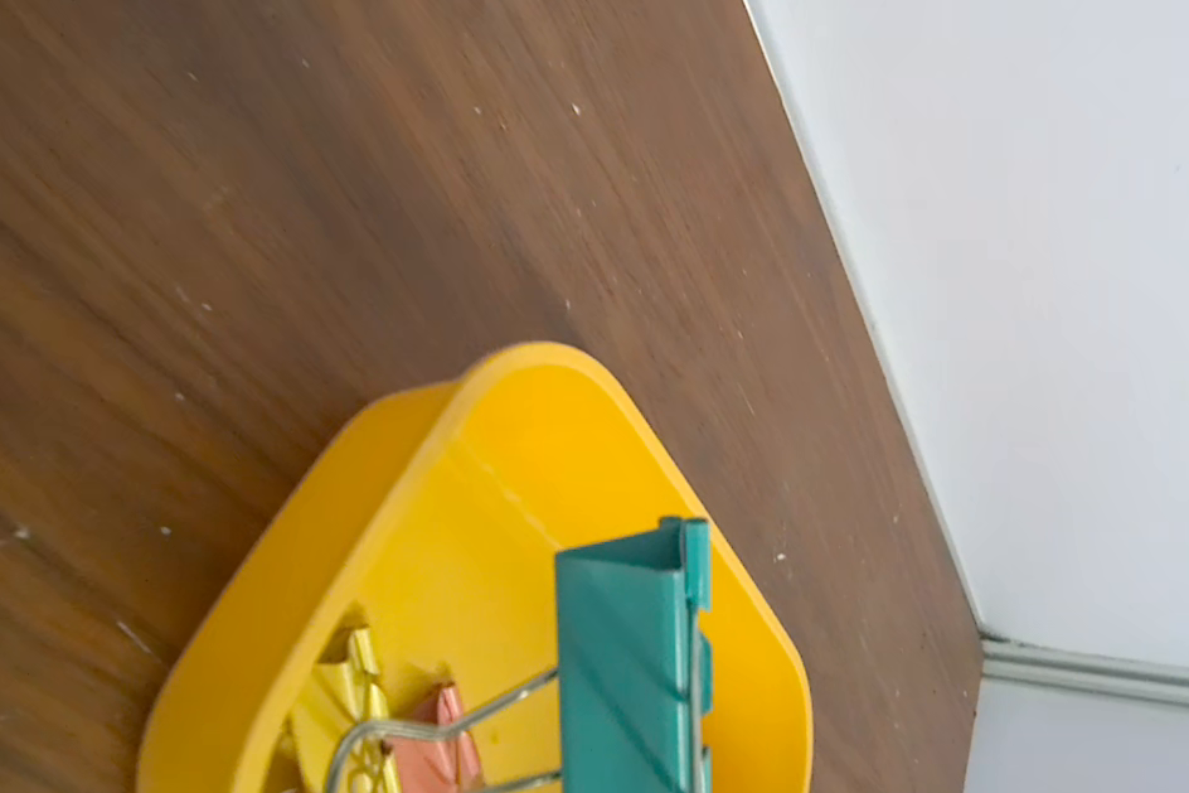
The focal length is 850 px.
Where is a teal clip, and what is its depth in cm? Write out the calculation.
Position in the image: (630, 585)
Edges: (561, 718), (707, 712)
Size in the image = √((707 − 561)² + (718 − 712)²) = 146 px
Real size ≈ 2.0 cm
Depth = focal length × real size ÷ size in the image = 850 × 2.0 ÷ 146 = 11.6 cm
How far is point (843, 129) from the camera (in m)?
0.526
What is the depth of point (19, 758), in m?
0.187
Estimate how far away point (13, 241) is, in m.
0.191
